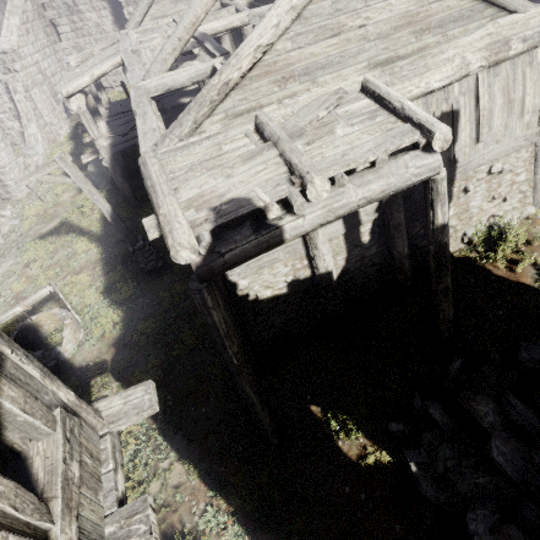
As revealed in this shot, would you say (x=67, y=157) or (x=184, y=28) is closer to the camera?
(x=184, y=28)

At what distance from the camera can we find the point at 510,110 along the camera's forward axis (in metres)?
8.79

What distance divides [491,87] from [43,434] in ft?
33.6

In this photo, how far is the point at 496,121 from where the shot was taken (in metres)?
8.88

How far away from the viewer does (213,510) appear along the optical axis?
29.0 ft

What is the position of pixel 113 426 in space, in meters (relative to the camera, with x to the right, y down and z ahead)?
(-1.93, 1.96, 5.33)

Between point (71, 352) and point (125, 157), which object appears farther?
point (125, 157)

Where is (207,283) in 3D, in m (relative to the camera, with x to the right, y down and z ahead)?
(-0.94, 0.19, 6.32)

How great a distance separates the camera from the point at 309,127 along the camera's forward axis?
23.0ft

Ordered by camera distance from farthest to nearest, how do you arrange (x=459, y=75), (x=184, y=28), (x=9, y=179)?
(x=9, y=179) → (x=184, y=28) → (x=459, y=75)

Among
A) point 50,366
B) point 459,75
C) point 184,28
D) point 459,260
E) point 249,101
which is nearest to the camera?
point 249,101

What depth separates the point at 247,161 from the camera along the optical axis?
262 inches

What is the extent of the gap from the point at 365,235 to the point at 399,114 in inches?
140

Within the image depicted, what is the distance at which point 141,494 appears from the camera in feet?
31.8

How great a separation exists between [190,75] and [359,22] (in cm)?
527

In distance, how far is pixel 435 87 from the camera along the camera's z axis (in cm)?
786

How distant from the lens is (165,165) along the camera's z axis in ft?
23.4

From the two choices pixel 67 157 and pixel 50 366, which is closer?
pixel 67 157

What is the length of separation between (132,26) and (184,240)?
16.1 metres

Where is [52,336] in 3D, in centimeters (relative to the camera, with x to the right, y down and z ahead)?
(-701, 210, 1391)

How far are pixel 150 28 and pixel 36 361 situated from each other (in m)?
17.6

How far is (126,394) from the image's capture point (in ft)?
18.5

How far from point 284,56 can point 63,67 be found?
25.6 m
